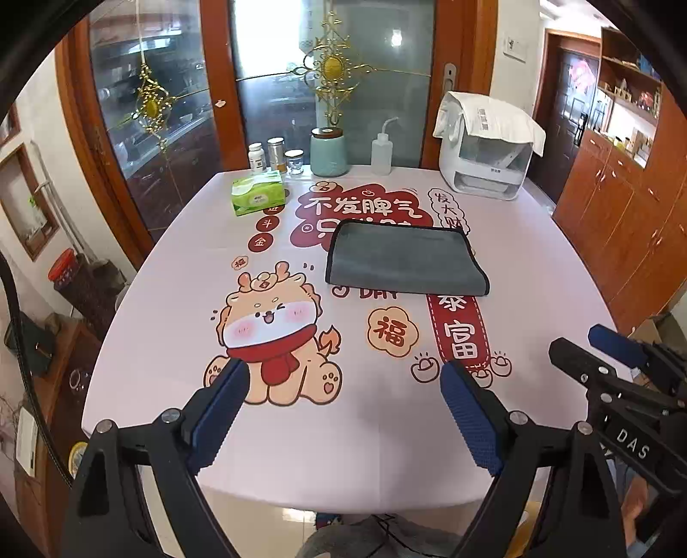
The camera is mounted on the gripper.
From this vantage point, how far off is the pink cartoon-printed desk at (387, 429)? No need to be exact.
Roughly 31 cm from the viewpoint.
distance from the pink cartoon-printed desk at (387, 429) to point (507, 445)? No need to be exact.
Close to 28 cm.
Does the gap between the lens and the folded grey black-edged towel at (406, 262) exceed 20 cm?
yes
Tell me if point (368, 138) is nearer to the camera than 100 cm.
yes
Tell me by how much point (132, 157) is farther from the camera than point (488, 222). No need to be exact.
Roughly 17 cm.
